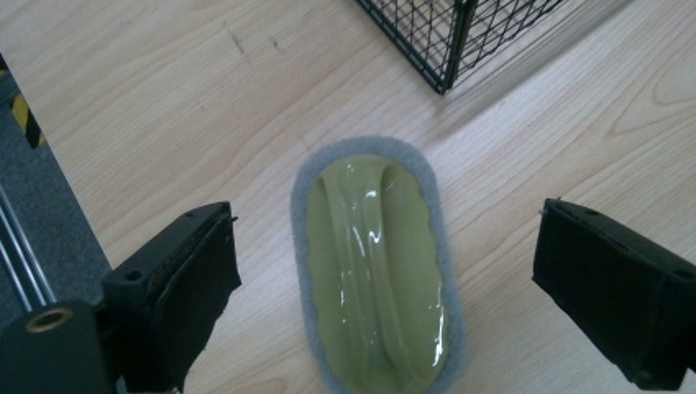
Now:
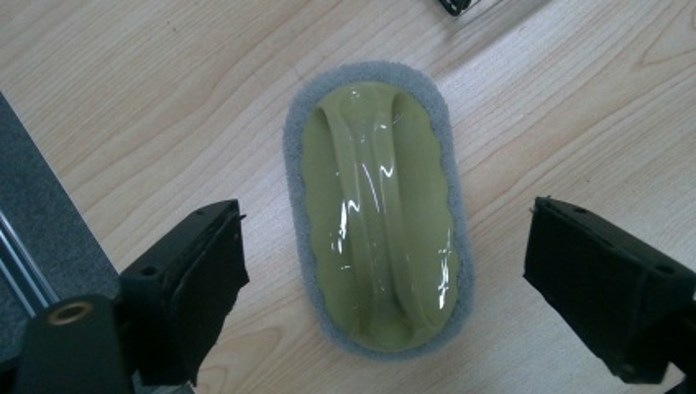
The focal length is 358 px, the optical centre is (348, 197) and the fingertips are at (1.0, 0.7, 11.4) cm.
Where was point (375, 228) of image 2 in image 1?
[365, 286]
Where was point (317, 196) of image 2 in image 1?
[318, 255]
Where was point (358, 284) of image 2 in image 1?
[352, 338]
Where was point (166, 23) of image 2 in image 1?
[196, 103]
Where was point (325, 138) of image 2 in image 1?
[324, 205]
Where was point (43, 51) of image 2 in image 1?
[94, 127]
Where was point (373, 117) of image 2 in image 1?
[364, 187]
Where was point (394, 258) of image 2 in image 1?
[382, 315]
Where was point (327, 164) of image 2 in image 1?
[325, 228]
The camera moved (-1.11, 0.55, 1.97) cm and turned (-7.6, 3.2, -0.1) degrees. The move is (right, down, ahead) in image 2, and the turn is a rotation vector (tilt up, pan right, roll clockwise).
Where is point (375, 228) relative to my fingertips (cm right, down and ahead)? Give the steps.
Same point in image 1: (365, 286)
Lens distortion: small
Without the rotation = (365, 286) rotated by (7.6, -3.2, 0.1) degrees = (345, 237)
Shift in x = 345 - 375 = -30 px
Pixels from centre = 345 - 348 = -3 px
Depth = (focal length * move right - pixels from centre * move ahead) / shift = (358 * (-1.11) - (-3) * 1.97) / (-30) = (-397.38 - (-5.91)) / (-30) = -391.47 / (-30) = 13.0 cm
Right of the camera = (x - centre x) * depth / focal length = (375 - 348) * 13.0 / 358 = 1.0 cm
Down from the camera = (y - centre y) * depth / focal length = (228 - 197) * 13.0 / 358 = 1.1 cm
Offset = (right, down, depth) - fingertips = (1.0, 1.1, 13.0) - (1.0, 0.7, 11.4) = (0.0, 0.4, 1.6) cm
Would closing now pinch that exact spot? maybe
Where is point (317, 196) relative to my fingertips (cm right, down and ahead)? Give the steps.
Same point in image 1: (318, 255)
Lens distortion: small
Without the rotation = (318, 255) rotated by (7.6, -3.2, 0.1) degrees = (298, 207)
Shift in x = 298 - 317 = -19 px
Pixels from centre = 298 - 348 = -50 px
Depth = (focal length * move right - pixels from centre * move ahead) / shift = (358 * (-1.11) - (-50) * 1.97) / (-19) = (-397.38 - (-98.5)) / (-19) = -298.88 / (-19) = 15.7 cm
Right of the camera = (x - centre x) * depth / focal length = (317 - 348) * 15.7 / 358 = -1.4 cm
Down from the camera = (y - centre y) * depth / focal length = (196 - 197) * 15.7 / 358 = 0.0 cm
Offset = (right, down, depth) - fingertips = (-1.4, 0.0, 15.7) - (1.0, 0.7, 11.4) = (-2.4, -0.7, 4.3) cm
Would closing now pinch that exact spot? no
